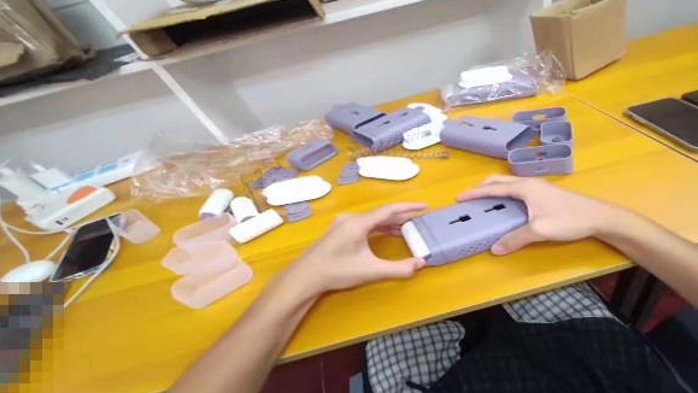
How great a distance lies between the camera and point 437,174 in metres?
0.53

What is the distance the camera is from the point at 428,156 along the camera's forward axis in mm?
565

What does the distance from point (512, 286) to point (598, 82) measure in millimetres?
527

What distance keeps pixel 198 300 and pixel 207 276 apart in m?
0.03

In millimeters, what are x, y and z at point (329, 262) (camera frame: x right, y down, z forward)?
(-14, 82, 375)

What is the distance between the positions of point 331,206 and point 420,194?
14.3 centimetres

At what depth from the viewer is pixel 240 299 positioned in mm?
467

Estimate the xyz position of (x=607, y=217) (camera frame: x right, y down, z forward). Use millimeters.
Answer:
(227, 25, 304)

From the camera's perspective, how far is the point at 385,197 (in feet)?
1.83

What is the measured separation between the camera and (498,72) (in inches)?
25.22

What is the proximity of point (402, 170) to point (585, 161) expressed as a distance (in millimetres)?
245

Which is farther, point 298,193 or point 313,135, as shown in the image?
point 313,135

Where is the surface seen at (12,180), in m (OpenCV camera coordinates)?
(-0.600, -0.043, 0.831)

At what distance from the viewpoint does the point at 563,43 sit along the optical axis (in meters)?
0.58

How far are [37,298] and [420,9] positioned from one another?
1013 millimetres

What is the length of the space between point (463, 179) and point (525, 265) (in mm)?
194

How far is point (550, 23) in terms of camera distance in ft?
1.88

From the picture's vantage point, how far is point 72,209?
2.469 ft

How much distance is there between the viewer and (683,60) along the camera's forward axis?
22.60 inches
